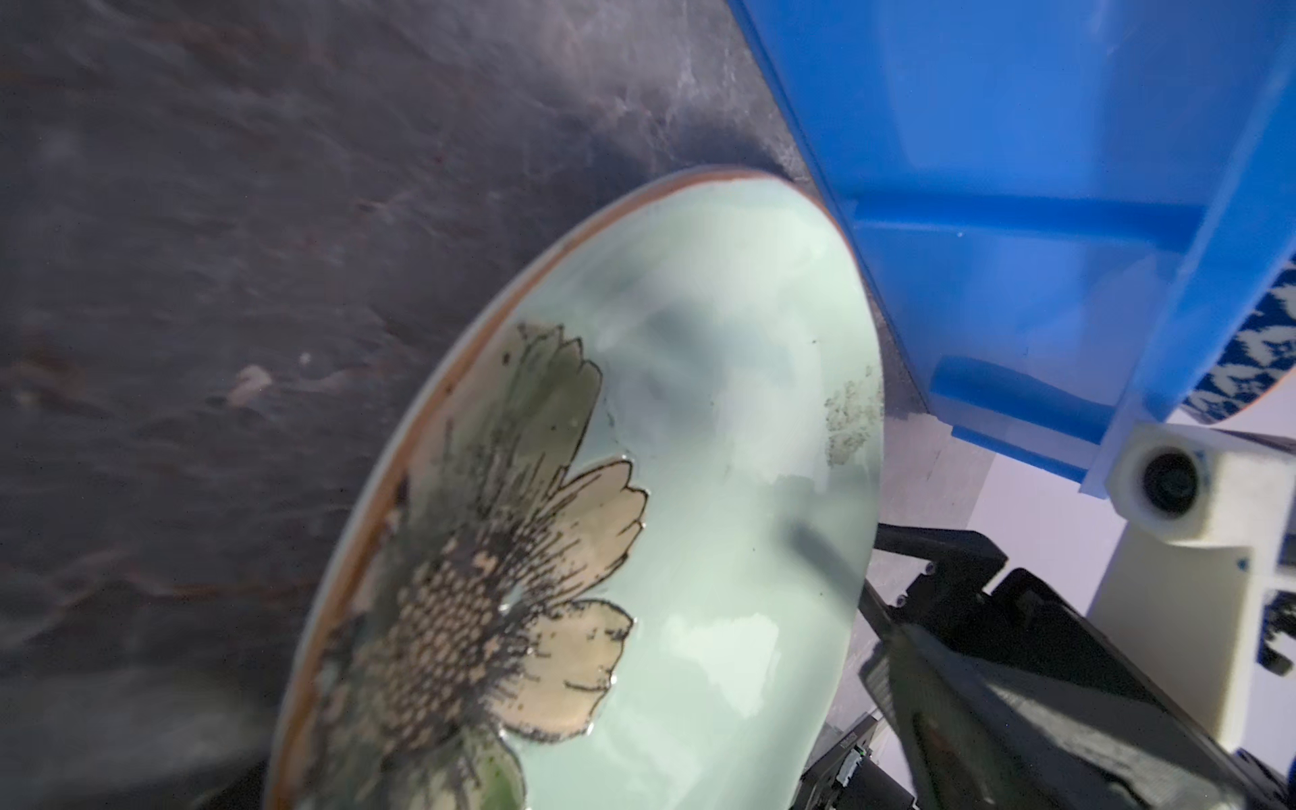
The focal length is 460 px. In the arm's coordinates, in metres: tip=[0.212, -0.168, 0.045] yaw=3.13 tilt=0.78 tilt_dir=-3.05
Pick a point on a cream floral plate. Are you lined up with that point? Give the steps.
Cream floral plate: at (578, 628)
Going straight down, the gripper lands at: (566, 580)
Gap right in the image ≈ 0.002 m
Gap up in the image ≈ -0.017 m
Image right, in the arm's axes = (cos(yaw), sin(yaw)) = (cos(3.13), sin(3.13)) = (-1.000, 0.012)
Image up, in the arm's axes = (-sin(yaw), cos(yaw)) = (-0.012, -1.000)
Move = gap right × image right + gap up × image up = 0.002 × (-1.000, 0.012) + (-0.017) × (-0.012, -1.000) = (-0.002, 0.017) m
Goal = tip + move = (0.212, -0.168) + (-0.002, 0.017) = (0.210, -0.151) m
Distance to move = √((-0.002)² + 0.017²) = 0.017 m
Lined up (within 0.02 m)? 0.017 < 0.02, so yes
